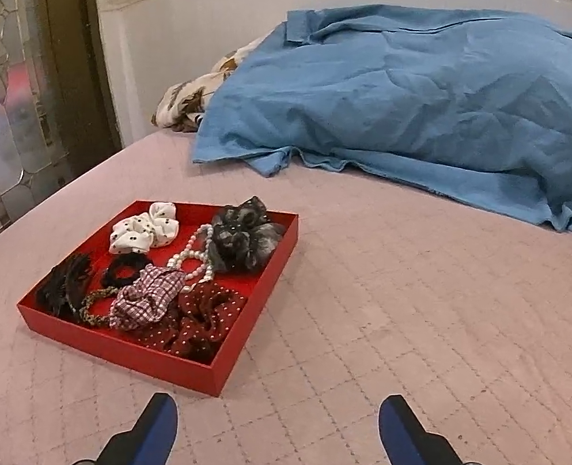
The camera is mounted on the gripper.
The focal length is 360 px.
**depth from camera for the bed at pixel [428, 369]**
0.261 meters

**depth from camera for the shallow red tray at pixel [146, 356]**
0.240 meters

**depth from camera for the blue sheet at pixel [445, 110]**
0.546 meters

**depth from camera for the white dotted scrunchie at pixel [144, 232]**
0.403 meters

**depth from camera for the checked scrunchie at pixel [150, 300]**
0.267 meters

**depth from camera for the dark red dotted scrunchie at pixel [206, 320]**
0.275 meters

